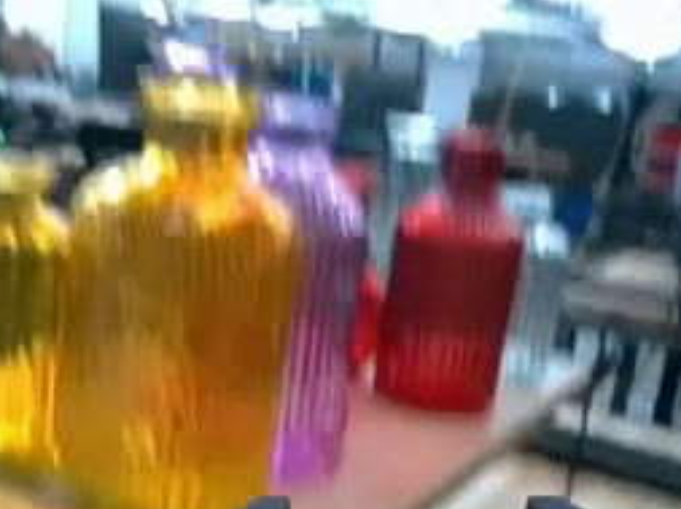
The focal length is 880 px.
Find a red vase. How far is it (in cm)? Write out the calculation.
Position in the image: (456, 241)
Edges: (427, 407), (482, 129)
Size in the image = √((482 - 427)² + (407 - 129)²) = 283 px
True size ≈ 12.4 cm
Depth = focal length · true size / size in the image = 880 · 12.4 / 283 = 38.6 cm
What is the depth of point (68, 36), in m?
4.49
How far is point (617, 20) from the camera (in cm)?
432.4
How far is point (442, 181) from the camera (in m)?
0.39
